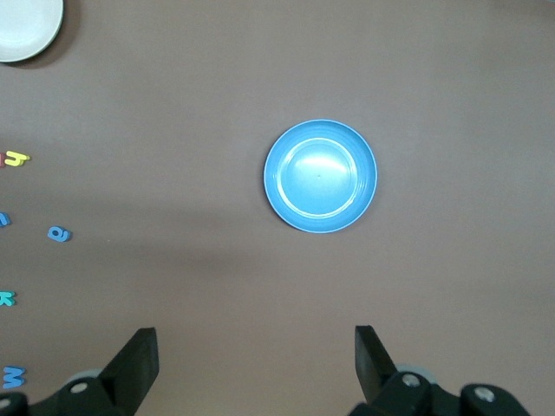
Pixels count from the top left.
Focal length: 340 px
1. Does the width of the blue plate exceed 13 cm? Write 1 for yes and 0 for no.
1
